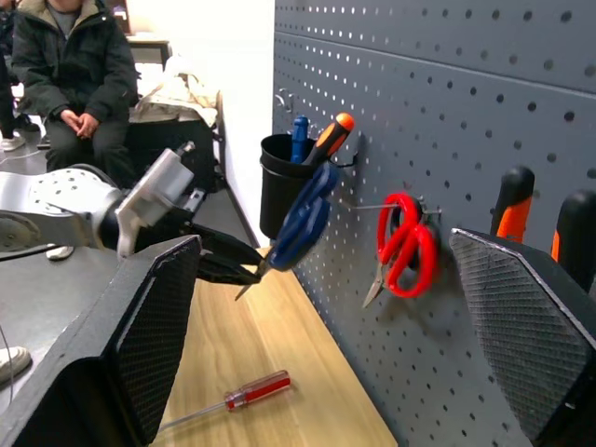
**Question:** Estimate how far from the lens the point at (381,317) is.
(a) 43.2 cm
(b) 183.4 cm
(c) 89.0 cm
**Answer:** a

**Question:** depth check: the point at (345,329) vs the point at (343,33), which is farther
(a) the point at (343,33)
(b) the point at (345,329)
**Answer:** b

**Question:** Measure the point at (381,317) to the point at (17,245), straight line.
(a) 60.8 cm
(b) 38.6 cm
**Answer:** b

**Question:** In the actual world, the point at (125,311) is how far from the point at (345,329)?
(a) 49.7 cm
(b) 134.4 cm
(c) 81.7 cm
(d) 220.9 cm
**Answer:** a

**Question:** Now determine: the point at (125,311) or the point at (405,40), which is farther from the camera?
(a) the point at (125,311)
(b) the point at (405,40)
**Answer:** b

